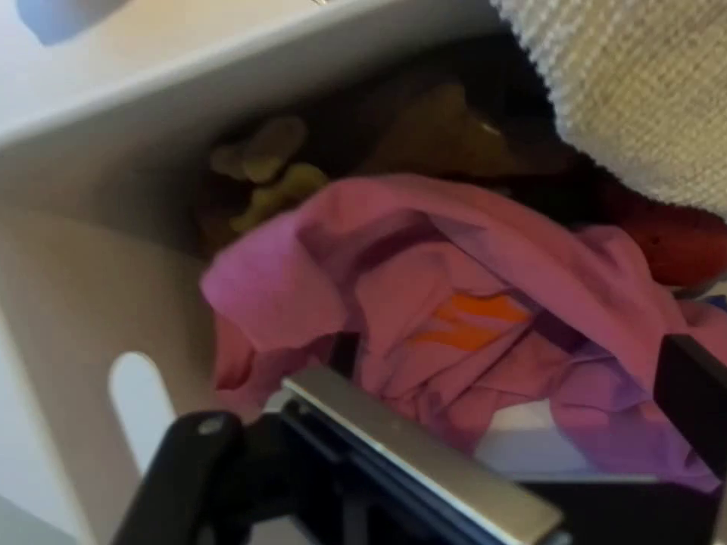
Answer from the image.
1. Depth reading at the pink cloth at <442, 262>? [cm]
23.4 centimetres
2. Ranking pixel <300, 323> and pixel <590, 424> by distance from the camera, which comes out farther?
pixel <590, 424>
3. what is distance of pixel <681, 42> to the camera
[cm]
13.8 centimetres
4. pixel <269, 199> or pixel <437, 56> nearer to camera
pixel <437, 56>
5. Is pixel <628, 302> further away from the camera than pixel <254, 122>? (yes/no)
no
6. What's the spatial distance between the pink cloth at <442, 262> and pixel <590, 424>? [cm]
11.3 centimetres
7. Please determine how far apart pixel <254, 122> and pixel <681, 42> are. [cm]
16.9 centimetres
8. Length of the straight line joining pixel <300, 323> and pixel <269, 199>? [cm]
6.3 centimetres
